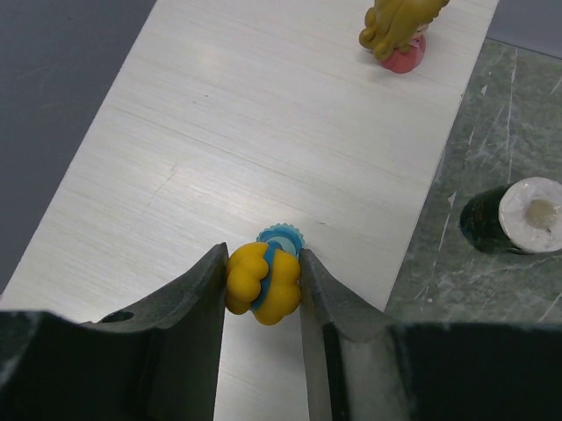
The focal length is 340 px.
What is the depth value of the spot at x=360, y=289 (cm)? 18.7 centimeters
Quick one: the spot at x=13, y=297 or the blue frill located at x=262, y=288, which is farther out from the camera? The spot at x=13, y=297
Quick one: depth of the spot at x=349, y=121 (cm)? 20.1 centimeters
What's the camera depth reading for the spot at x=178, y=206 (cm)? 19.7 centimeters
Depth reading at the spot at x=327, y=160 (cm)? 19.8 centimeters
